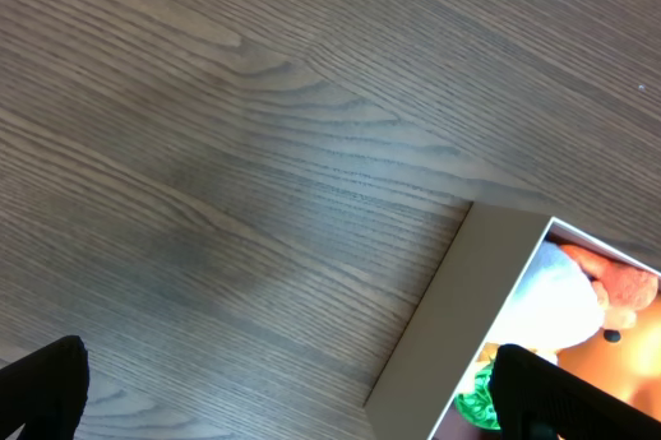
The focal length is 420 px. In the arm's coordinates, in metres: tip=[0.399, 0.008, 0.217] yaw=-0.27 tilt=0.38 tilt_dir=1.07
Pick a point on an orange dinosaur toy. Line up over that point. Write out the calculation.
Orange dinosaur toy: pixel (624, 285)
Spot straight below the gripper: (264, 229)
Gap right in the picture ≈ 0.221 m
Gap up in the picture ≈ -0.024 m
Picture right, in the arm's axes = (cos(yaw), sin(yaw)) = (cos(-0.27), sin(-0.27)) = (0.964, -0.267)
Picture up, in the arm's axes = (-sin(yaw), cos(yaw)) = (0.267, 0.964)
Move = gap right · picture right + gap up · picture up = 0.221 · (0.964, -0.267) + (-0.024) · (0.267, 0.964) = (0.207, -0.082) m
Target = tip + move = (0.399, 0.008) + (0.207, -0.082) = (0.606, -0.074) m
Distance to move = √(0.207² + (-0.082)²) = 0.223 m
Lined up already (within 0.02 m)? 0.223 ≥ 0.02, so no
